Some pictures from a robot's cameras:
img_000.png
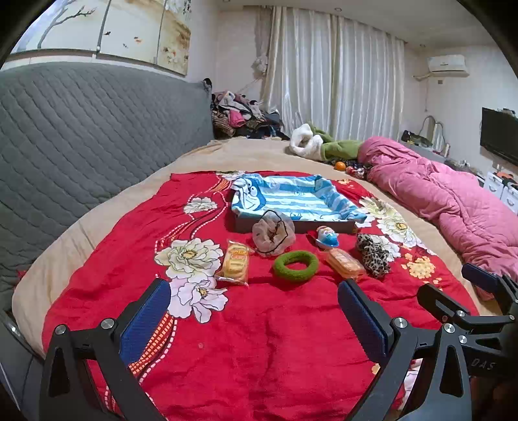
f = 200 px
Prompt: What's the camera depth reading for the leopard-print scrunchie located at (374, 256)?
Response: 342 millimeters.

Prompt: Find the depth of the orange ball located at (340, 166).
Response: 1057 millimeters.

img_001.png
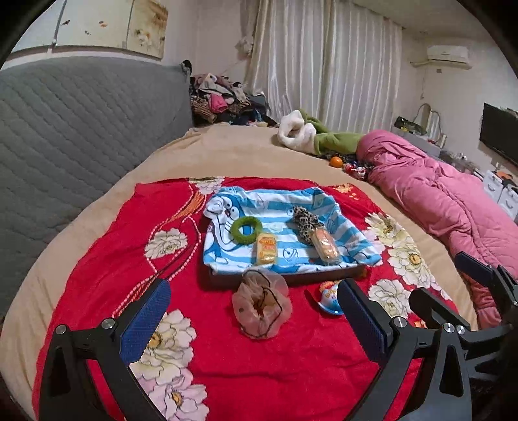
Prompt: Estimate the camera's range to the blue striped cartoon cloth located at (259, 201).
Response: 502 millimeters.

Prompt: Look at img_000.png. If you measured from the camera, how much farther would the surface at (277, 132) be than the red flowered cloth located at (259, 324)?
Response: 2031 millimeters.

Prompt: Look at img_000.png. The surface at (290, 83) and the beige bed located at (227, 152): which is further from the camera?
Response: The surface at (290, 83).

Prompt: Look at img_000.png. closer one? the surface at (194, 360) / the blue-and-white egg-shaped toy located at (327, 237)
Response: The surface at (194, 360).

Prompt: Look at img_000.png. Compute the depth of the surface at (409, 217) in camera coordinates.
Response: 607 millimeters.

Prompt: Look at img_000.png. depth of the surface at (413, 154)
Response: 826 millimeters.

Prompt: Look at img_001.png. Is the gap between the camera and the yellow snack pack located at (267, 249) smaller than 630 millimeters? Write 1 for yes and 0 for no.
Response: 1

